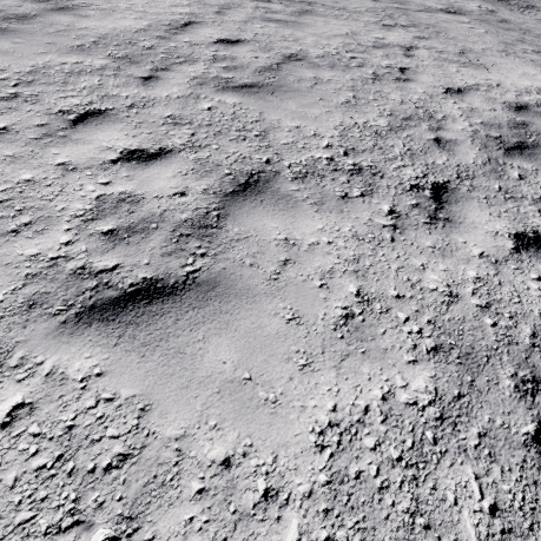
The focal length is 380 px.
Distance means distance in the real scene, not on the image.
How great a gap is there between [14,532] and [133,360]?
0.95 metres

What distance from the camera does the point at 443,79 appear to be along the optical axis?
7.33m

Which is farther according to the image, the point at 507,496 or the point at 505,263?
the point at 505,263

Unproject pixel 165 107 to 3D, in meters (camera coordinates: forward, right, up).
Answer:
(4.75, -1.32, 2.03)

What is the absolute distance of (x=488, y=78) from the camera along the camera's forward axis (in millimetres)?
8019

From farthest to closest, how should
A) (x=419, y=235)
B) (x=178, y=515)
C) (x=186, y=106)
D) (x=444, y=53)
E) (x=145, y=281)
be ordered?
(x=444, y=53)
(x=186, y=106)
(x=419, y=235)
(x=145, y=281)
(x=178, y=515)

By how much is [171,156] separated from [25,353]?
251 cm

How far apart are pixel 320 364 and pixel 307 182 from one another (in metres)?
2.22

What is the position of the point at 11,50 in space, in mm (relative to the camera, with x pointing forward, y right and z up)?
(5265, -3629, 3067)

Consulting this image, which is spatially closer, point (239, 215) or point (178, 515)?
point (178, 515)

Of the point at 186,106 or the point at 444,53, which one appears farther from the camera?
the point at 444,53

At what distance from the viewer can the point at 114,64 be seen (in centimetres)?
547

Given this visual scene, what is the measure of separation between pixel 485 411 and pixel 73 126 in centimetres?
465

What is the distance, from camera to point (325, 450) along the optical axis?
2098 mm

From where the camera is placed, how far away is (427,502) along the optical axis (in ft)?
6.57

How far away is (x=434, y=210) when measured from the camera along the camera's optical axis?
412 centimetres

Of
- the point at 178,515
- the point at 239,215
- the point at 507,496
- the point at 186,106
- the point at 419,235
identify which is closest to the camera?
the point at 178,515

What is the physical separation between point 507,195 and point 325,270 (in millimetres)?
2945

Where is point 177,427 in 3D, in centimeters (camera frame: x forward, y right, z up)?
(204, -52, -87)

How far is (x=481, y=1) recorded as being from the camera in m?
19.2

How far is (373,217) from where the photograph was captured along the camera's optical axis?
3.82 metres

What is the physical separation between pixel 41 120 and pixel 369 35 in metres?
7.91

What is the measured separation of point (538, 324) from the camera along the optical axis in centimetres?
314
